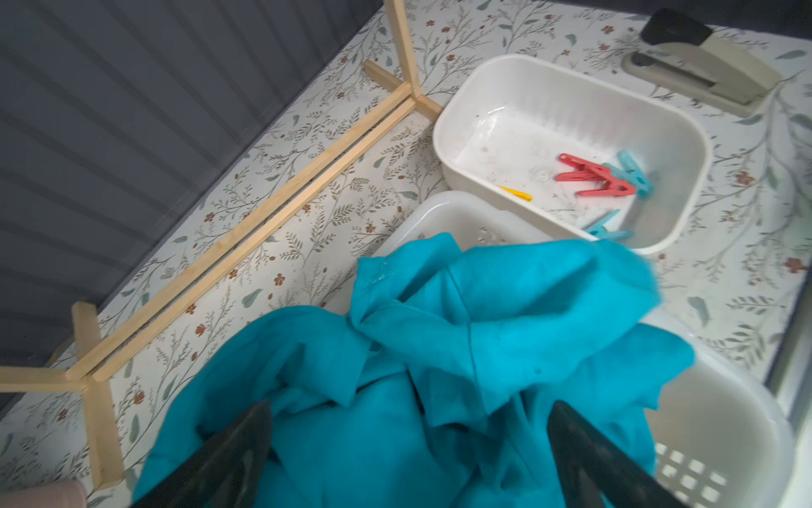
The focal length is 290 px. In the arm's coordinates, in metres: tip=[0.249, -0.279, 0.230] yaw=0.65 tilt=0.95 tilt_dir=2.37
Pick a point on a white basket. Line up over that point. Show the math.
White basket: pixel (525, 110)
Going straight down, the gripper lands at: (453, 409)
Error right in the picture ≈ 0.123 m
Error up in the picture ≈ 0.324 m
Picture right, in the arm's axes = (cos(yaw), sin(yaw)) = (cos(0.65), sin(0.65)) = (0.796, 0.605)
Picture up, in the arm's axes = (-sin(yaw), cos(yaw)) = (-0.605, 0.796)
Move = error right * picture right + error up * picture up = 0.123 * (0.796, 0.605) + 0.324 * (-0.605, 0.796) = (-0.098, 0.332) m
Target = tip + move = (0.249, -0.279) + (-0.098, 0.332) = (0.151, 0.053) m
Distance to move = sqrt((-0.098)^2 + 0.332^2) = 0.346 m
Already lined up (within 0.02 m)? 0.346 >= 0.02, so no
